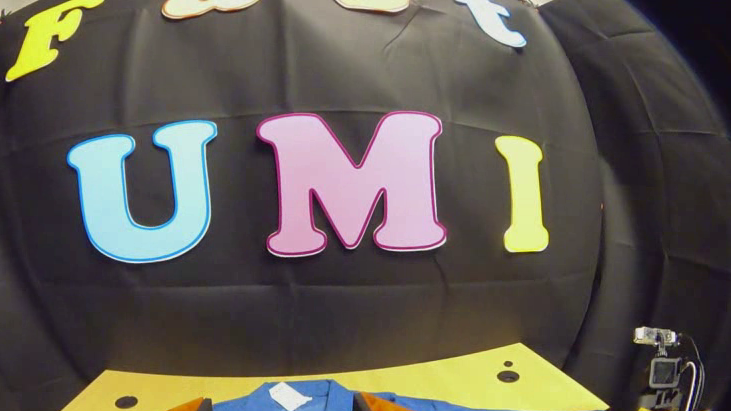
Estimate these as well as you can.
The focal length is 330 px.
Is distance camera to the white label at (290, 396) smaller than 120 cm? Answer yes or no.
yes
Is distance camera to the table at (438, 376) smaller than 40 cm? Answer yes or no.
no
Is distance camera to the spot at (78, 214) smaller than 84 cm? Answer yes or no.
yes
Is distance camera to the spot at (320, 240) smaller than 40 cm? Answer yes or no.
no
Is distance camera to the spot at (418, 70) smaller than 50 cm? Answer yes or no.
no
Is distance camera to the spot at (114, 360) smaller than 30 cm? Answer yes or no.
no
